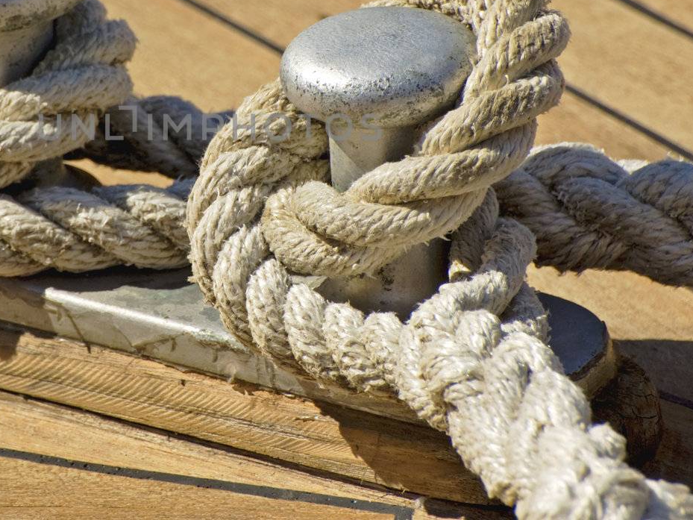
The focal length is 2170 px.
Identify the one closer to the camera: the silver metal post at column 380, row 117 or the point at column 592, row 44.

silver metal post at column 380, row 117

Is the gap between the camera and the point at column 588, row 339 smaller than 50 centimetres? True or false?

False.

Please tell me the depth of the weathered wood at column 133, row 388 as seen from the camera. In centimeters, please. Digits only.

93.7

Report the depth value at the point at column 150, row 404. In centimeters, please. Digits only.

93.5

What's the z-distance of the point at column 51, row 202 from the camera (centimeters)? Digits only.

94.8

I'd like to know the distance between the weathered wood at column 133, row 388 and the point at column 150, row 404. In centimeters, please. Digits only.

1.0

